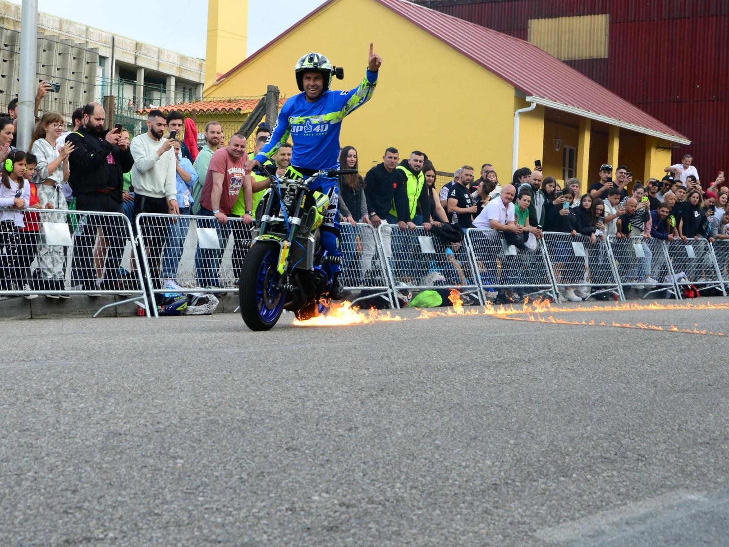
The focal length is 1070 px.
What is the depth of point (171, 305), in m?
10.906
